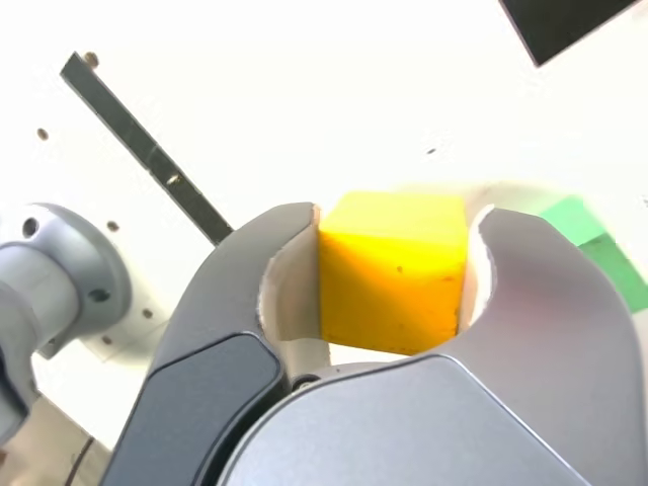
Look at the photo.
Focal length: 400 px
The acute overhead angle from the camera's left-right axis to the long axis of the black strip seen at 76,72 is 50°.
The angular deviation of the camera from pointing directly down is 31°.
